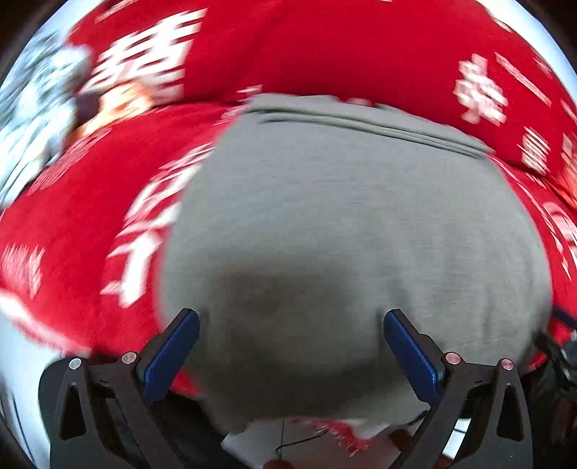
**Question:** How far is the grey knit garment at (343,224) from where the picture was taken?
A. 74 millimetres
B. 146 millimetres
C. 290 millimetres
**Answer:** B. 146 millimetres

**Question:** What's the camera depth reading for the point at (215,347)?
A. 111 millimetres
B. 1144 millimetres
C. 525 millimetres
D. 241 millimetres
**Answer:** A. 111 millimetres

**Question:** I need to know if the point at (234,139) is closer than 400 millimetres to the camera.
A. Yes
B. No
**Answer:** A. Yes

